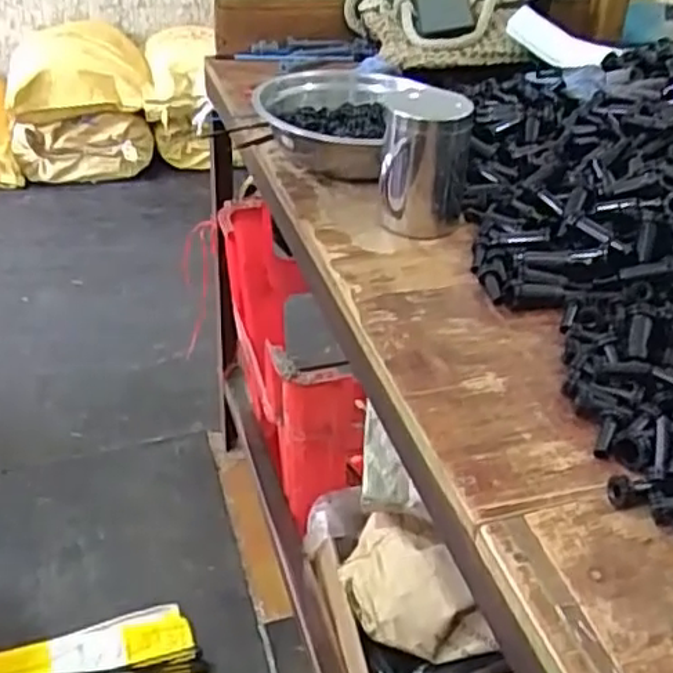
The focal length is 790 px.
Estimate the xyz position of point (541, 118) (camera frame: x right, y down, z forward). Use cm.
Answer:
(23.7, -25.3, 89.7)

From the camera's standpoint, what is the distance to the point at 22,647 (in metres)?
1.180

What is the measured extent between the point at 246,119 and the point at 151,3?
1.866 m

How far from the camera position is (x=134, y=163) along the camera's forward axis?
227.1 cm

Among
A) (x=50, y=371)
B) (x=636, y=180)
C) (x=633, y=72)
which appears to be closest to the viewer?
(x=636, y=180)

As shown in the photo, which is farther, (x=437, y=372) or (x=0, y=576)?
(x=0, y=576)

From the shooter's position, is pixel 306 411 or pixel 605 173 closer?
pixel 605 173

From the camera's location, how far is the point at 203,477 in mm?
1440

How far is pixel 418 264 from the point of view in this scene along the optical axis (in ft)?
2.264

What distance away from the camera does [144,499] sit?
55.16 inches

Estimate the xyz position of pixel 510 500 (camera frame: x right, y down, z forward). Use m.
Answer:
(0.103, 0.097, 0.475)

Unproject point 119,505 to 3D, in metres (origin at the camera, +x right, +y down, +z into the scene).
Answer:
(-0.367, 0.284, 1.388)

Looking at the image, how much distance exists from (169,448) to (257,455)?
29.2 centimetres

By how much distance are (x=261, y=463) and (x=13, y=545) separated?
16.72 inches

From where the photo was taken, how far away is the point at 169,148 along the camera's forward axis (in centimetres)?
231.9

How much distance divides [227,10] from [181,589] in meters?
0.860

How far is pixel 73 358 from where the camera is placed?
5.595 feet

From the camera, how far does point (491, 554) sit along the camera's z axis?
0.449m

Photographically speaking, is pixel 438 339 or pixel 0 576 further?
pixel 0 576

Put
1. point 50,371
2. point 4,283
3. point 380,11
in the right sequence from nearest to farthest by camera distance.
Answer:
point 380,11, point 50,371, point 4,283

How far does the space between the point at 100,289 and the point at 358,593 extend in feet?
3.833

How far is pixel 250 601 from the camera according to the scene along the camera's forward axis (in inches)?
49.04

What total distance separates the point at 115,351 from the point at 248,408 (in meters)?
0.484
